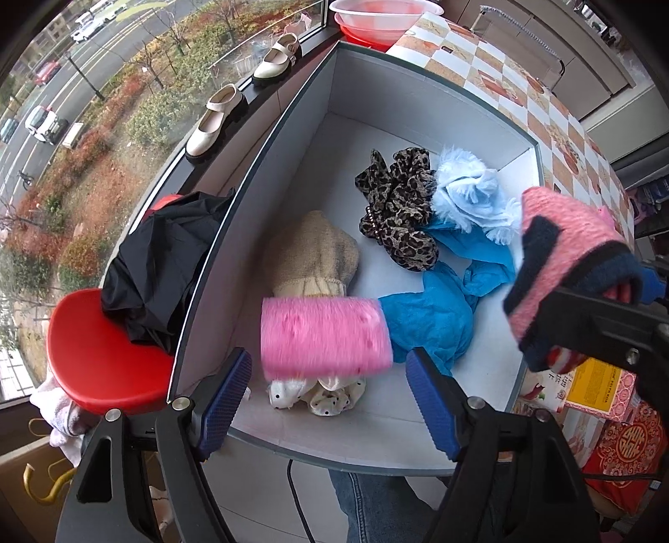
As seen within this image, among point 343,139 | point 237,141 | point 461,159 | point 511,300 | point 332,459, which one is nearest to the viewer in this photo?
point 511,300

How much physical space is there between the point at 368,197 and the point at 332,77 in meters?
0.125

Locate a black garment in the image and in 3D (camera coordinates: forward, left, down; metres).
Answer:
[163, 267], at (0.360, 0.271, -0.029)

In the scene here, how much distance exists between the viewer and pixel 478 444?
52mm

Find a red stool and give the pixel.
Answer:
(104, 355)

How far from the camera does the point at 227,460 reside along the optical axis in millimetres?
703

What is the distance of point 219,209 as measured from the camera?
0.415 meters

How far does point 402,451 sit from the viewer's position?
14.4 cm

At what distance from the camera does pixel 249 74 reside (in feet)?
2.040

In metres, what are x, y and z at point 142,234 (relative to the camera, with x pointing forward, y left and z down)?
(0.355, 0.322, -0.087)

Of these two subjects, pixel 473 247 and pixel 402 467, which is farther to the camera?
pixel 473 247

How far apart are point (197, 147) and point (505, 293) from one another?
0.723m

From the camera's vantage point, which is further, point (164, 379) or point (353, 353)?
point (164, 379)

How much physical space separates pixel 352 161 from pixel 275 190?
0.318 ft

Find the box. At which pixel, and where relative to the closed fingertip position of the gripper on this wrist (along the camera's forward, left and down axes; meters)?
[259, 167], offset (-0.003, 0.038, -0.100)

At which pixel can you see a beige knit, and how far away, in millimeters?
(317, 250), 185 millimeters

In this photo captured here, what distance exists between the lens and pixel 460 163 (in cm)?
13.7

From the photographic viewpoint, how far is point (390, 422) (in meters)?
0.202

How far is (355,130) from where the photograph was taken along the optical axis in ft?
0.775

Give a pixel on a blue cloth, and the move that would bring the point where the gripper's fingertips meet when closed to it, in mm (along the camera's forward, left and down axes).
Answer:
(439, 313), offset (43, -81, -14)

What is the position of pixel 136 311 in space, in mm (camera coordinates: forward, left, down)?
(365, 343, 48)

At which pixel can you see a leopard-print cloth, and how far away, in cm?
(397, 213), 19.2 cm

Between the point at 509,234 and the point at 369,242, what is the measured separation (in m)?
0.121
